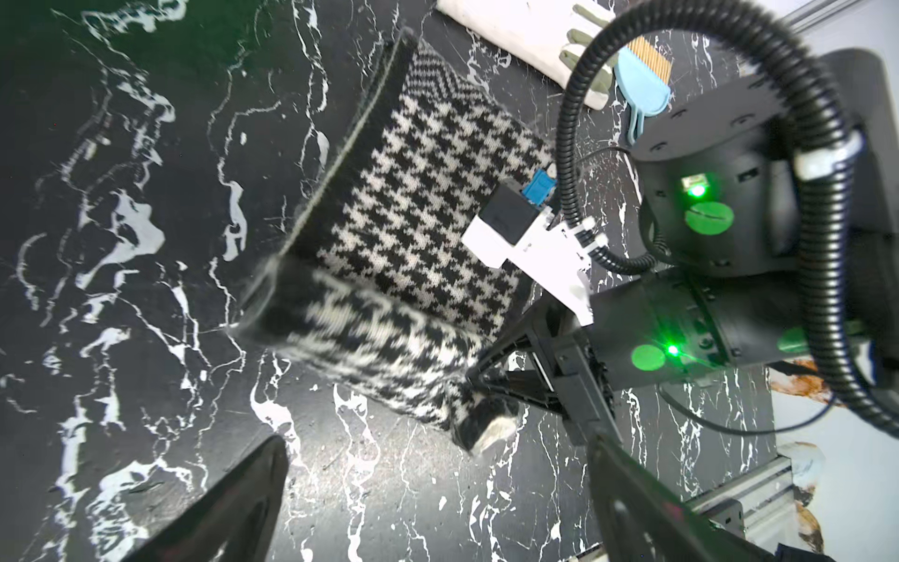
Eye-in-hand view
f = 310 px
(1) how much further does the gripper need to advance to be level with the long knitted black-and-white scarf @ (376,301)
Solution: Approximately 120 mm.
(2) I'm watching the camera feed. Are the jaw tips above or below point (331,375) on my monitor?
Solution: In the shot, the jaw tips are below point (331,375).
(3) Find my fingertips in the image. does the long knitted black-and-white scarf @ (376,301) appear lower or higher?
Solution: In the image, the long knitted black-and-white scarf @ (376,301) appears higher than the fingertips.
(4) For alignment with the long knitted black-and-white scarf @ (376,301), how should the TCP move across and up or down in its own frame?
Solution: Shift 44 mm left and 23 mm down.
